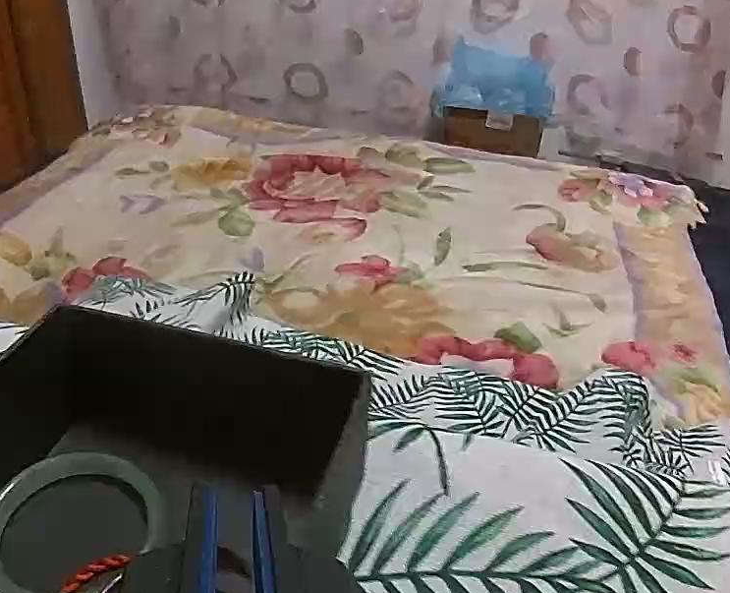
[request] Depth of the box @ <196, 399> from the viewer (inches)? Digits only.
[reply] 8.2
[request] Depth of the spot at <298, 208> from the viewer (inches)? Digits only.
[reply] 40.6
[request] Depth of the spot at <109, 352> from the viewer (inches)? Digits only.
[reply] 8.3
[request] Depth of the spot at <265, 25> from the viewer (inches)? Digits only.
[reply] 74.0
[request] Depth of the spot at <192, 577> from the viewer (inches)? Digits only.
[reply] 3.2
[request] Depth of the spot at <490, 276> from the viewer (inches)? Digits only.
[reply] 34.6
